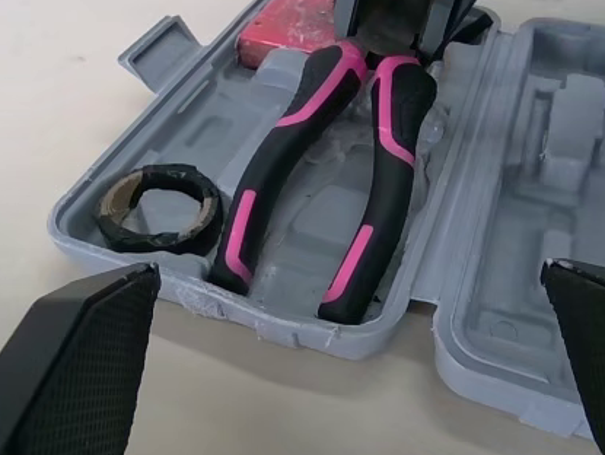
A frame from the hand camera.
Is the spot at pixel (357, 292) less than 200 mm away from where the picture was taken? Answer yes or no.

yes

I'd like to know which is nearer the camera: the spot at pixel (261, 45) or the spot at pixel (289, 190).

spot at pixel (289, 190)

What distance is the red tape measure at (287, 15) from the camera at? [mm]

277

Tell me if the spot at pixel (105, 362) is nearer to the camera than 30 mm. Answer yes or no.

no

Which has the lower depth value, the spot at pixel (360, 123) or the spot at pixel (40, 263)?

spot at pixel (40, 263)

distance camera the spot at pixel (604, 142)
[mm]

216

